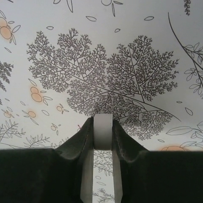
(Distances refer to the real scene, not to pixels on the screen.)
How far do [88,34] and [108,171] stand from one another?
147 millimetres

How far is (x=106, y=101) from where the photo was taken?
0.143m

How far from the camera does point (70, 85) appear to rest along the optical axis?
144mm

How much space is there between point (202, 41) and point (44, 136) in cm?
17.2

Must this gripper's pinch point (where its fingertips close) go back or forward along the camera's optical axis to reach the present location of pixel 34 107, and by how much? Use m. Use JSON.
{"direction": "forward", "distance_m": 0.020}

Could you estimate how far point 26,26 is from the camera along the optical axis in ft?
0.419

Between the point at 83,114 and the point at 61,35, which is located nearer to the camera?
the point at 61,35

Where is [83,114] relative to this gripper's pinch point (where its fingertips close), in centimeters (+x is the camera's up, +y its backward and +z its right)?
(0.7, -0.7, -1.9)

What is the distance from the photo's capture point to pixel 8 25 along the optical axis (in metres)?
0.132

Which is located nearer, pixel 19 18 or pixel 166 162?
pixel 166 162

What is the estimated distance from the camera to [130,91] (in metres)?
0.132

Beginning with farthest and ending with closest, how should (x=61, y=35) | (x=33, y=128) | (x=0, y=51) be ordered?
1. (x=33, y=128)
2. (x=0, y=51)
3. (x=61, y=35)

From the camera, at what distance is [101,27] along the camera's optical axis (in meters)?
0.114

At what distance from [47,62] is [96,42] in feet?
0.152

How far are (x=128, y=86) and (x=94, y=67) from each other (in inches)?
1.20

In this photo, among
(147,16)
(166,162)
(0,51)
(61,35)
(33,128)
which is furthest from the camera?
(33,128)

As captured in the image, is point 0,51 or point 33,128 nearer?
point 0,51

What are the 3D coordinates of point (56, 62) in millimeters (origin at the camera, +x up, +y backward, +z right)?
(32, -137, -37)

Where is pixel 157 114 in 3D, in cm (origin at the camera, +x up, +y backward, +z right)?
(-1.0, -13.5, 4.6)

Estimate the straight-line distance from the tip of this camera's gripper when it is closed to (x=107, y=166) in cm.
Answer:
6.4

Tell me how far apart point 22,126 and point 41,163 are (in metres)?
0.174

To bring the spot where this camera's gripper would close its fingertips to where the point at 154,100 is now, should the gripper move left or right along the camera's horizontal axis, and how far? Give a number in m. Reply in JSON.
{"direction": "right", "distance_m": 0.039}

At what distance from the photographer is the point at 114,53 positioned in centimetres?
12.0

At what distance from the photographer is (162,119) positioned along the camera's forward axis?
0.137m

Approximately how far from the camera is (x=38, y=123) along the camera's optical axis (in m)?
0.180

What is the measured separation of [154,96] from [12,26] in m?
0.124

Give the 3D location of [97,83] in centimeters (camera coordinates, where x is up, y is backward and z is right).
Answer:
(1.5, -13.6, -0.3)
